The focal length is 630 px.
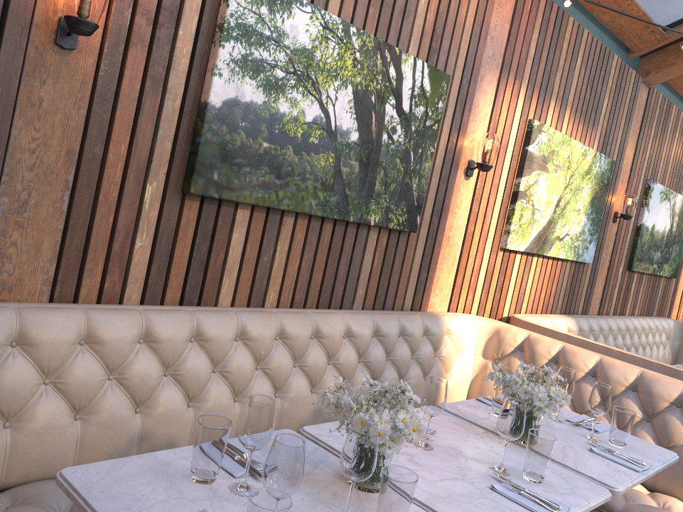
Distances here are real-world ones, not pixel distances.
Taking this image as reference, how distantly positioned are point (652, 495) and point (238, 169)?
2696mm

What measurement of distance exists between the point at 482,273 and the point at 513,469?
255cm

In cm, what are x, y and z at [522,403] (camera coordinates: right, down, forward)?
(62, 50, 218)

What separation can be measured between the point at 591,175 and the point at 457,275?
1975 millimetres

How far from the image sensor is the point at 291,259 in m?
3.27

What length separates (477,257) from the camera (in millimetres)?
4566

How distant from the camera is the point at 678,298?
836 cm

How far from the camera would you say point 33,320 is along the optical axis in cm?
223

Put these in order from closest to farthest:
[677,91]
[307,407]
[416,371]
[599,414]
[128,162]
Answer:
[128,162] → [599,414] → [307,407] → [416,371] → [677,91]

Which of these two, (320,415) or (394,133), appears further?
(394,133)

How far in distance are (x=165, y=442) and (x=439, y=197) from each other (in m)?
2.32

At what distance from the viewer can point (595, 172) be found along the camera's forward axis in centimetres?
556

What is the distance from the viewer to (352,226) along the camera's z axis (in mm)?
3552

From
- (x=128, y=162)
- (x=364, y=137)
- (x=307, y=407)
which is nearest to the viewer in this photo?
(x=128, y=162)

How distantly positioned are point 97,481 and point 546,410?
1.62 metres

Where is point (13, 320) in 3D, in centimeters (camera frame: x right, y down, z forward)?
(-113, 22, 219)

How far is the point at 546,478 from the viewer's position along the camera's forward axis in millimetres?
2209

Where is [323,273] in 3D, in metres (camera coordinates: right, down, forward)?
(-0.10, 0.09, 3.49)

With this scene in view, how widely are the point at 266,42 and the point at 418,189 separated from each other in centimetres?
141

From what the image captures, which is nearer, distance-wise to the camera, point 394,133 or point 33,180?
point 33,180

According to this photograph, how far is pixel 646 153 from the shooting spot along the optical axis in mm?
6504

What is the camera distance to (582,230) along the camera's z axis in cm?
561

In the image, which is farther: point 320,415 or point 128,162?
point 320,415
